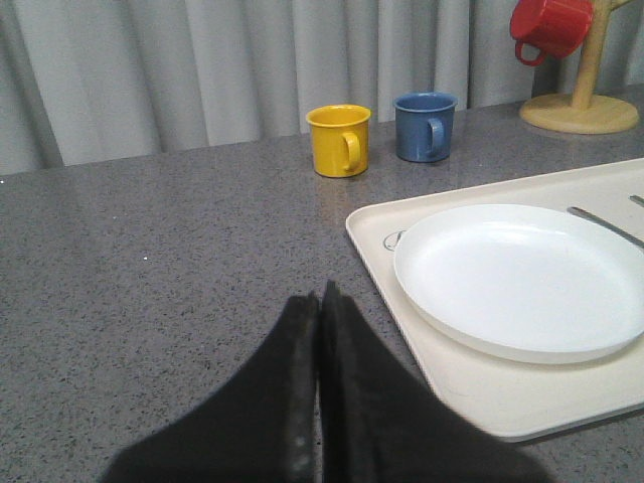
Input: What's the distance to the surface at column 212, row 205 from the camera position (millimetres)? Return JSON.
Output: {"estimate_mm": 555}
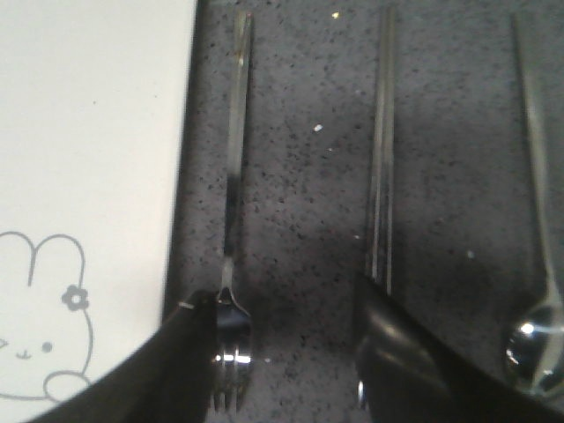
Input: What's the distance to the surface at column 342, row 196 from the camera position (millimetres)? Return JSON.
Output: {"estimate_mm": 206}
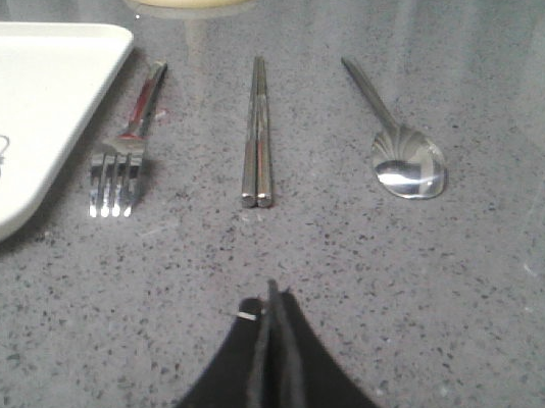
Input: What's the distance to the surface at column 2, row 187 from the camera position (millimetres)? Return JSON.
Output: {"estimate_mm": 234}
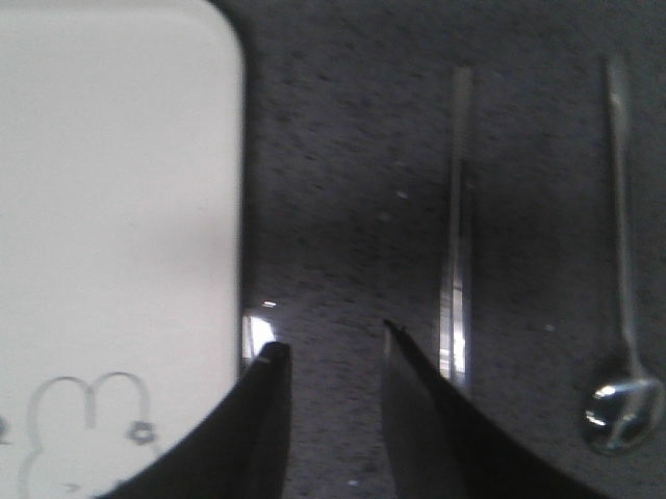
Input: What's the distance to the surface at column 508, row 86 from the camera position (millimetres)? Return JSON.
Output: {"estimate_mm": 223}
